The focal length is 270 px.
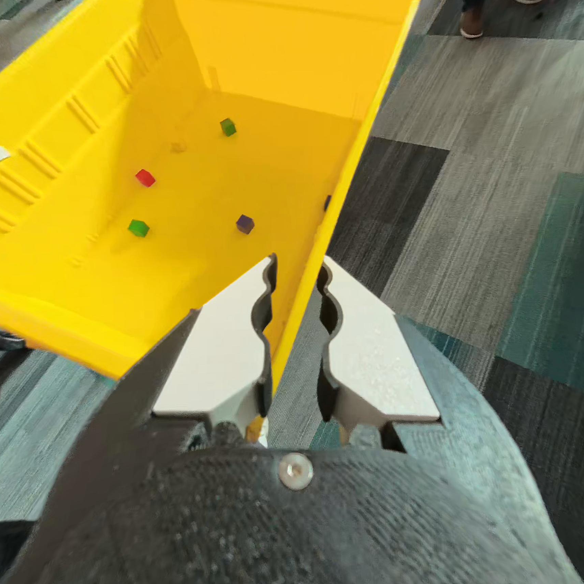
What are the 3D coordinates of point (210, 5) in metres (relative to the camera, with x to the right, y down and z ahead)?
(-0.068, -0.243, 0.224)

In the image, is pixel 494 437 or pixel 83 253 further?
pixel 83 253

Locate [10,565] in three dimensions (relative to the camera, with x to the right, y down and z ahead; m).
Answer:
(-0.224, 0.217, 0.232)

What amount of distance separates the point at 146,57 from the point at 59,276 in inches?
7.62

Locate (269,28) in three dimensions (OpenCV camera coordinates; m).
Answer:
(-0.019, -0.226, 0.226)

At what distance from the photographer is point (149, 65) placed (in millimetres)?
228

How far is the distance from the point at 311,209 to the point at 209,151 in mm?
121

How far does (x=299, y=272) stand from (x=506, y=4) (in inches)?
104.51

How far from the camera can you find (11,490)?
51.46 inches

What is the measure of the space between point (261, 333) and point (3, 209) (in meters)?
0.199

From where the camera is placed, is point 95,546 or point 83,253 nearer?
point 95,546

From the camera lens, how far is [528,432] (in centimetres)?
91.3

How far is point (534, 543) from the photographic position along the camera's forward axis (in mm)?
45

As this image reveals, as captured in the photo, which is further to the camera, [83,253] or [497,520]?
[83,253]

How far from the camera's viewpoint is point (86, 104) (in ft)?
0.648

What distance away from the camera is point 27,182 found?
184mm

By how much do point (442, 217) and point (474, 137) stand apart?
0.518 metres

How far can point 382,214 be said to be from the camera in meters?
1.330

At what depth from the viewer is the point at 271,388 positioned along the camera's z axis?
81mm

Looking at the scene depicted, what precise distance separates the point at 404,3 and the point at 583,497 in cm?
131.5

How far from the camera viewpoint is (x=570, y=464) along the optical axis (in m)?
0.862
